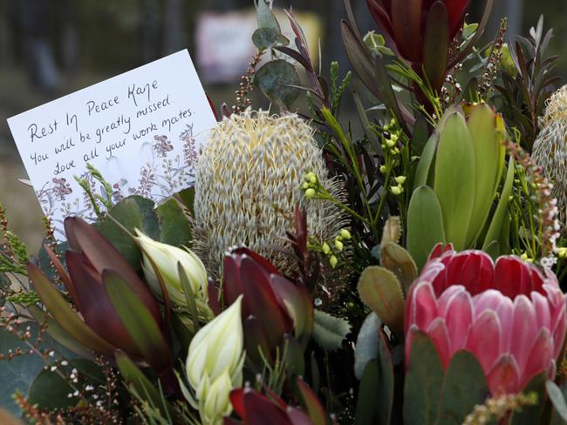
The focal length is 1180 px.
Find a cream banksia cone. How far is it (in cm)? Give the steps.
Location: (259, 187)
Endpoints: (215, 274), (294, 116)
Size in pixels = sqrt((294 - 215)**2 + (274 - 116)**2) = 177 px
Actual size ~ 10.9 cm
Depth = focal length * actual size / size in pixels = 1180 * 10.9 / 177 = 72.7 cm
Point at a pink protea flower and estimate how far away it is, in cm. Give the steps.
Location: (490, 315)
Endpoints: (415, 282), (560, 347)
Size in pixels = sqrt((560 - 415)**2 + (347 - 282)**2) = 159 px
Actual size ~ 8.1 cm
Depth = focal length * actual size / size in pixels = 1180 * 8.1 / 159 = 60.1 cm
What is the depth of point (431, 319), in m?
0.612
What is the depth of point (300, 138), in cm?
74.8
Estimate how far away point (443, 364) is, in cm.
61.5
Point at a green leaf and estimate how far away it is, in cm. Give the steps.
Location: (483, 166)
Endpoints: (471, 245), (485, 104)
Size in pixels = sqrt((485 - 471)**2 + (245 - 104)**2) = 142 px
Actual size ~ 8.4 cm
Depth = focal length * actual size / size in pixels = 1180 * 8.4 / 142 = 69.8 cm
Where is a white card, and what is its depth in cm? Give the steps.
Location: (116, 137)
Endpoints: (29, 173), (207, 100)
Size in pixels = sqrt((207 - 29)**2 + (173 - 100)**2) = 192 px
Actual size ~ 13.3 cm
Depth = focal length * actual size / size in pixels = 1180 * 13.3 / 192 = 81.7 cm
